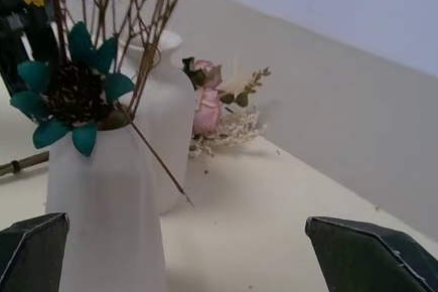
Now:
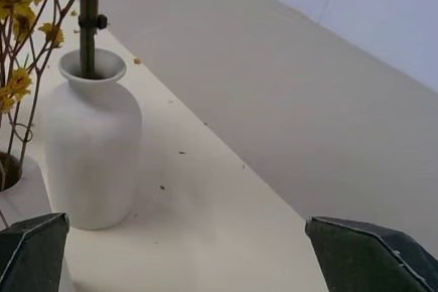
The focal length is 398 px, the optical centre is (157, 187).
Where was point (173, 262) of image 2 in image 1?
[238, 234]
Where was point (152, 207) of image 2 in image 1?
[203, 189]
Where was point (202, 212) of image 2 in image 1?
[252, 190]
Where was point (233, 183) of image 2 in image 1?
[271, 163]
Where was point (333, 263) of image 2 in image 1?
on the gripper
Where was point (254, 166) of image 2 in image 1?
[286, 148]
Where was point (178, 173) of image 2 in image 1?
[218, 158]
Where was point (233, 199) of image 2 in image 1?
[276, 177]
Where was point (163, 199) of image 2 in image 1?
[211, 181]
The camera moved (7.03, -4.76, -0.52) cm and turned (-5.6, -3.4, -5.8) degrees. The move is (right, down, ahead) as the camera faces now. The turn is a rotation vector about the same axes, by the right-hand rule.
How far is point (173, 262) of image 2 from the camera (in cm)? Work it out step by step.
Match in image 1: (238, 234)
Lens distortion: small
Without the rotation = (238, 234) rotated by (5.6, 3.4, 5.8) degrees = (259, 204)
Parallax in x = 259 - 173 = 86 px
Pixels from centre = 259 - 157 = 102 px
Depth = (focal length * move right - pixels from centre * move ahead) / parallax = (398 * 7.03 - 102 * (-0.52)) / 86 = (2797.94 - (-53.04)) / 86 = 2850.98 / 86 = 33.2 cm
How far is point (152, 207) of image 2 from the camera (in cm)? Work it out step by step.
Match in image 1: (203, 189)
Lens distortion: small
Without the rotation = (203, 189) rotated by (5.6, 3.4, 5.8) degrees = (229, 156)
Parallax in x = 229 - 152 = 77 px
Pixels from centre = 229 - 157 = 72 px
Depth = (focal length * move right - pixels from centre * move ahead) / parallax = (398 * 7.03 - 72 * (-0.52)) / 77 = (2797.94 - (-37.44)) / 77 = 2835.38 / 77 = 36.8 cm
